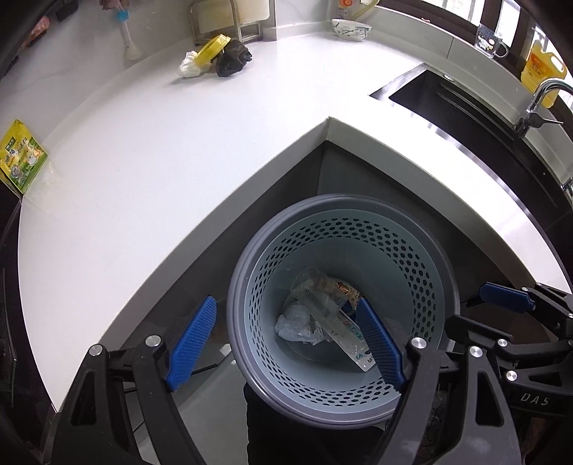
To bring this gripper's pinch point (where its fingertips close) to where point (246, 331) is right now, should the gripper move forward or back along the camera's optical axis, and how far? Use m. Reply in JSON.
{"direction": "forward", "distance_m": 0.079}

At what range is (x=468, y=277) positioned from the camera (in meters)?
0.237

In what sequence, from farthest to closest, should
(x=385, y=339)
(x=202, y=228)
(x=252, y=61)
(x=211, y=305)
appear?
(x=252, y=61)
(x=202, y=228)
(x=211, y=305)
(x=385, y=339)

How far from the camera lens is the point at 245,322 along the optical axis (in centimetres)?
21.5

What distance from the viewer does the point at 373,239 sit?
0.303 meters

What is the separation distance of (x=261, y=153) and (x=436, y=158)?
19.2cm

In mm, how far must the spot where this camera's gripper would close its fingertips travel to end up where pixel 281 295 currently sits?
254

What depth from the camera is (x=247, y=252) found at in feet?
0.734

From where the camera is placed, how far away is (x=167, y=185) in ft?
0.589

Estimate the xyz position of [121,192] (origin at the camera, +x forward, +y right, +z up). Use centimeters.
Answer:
(18.0, -17.4, 5.0)

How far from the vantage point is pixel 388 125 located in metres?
0.213

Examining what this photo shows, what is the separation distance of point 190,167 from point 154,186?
4.1 centimetres

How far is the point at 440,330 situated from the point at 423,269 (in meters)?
0.087

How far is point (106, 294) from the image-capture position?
0.136m

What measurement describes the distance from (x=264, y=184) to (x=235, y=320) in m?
0.133

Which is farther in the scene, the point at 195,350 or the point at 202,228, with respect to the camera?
the point at 202,228

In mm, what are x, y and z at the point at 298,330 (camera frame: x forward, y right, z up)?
(352, 21, -154)

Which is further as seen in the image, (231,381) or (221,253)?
(231,381)

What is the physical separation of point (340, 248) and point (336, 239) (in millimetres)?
28

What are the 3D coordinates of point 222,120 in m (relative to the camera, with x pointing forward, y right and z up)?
(0.218, -0.074, 0.137)

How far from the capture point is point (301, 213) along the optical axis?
0.245m

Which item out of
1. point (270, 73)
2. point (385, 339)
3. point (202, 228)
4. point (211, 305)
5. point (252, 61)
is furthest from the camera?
point (252, 61)

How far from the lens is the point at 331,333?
0.354 metres

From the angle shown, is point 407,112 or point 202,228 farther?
point 407,112

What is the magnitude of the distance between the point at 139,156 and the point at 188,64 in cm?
23.2

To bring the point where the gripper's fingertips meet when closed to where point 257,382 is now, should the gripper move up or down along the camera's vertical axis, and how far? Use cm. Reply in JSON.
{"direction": "down", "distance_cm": 9.7}

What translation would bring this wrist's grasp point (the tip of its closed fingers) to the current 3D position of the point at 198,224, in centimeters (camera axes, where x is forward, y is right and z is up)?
(3.1, -6.8, 4.7)
